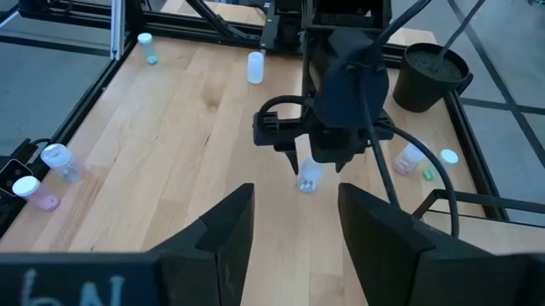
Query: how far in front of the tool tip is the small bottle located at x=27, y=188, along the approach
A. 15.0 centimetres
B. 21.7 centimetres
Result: B
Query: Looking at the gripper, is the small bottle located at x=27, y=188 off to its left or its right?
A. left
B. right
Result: A
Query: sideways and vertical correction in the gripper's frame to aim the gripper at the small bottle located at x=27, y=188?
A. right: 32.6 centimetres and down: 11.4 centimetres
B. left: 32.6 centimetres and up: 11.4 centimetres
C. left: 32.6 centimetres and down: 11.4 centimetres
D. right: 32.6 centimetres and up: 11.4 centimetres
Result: C
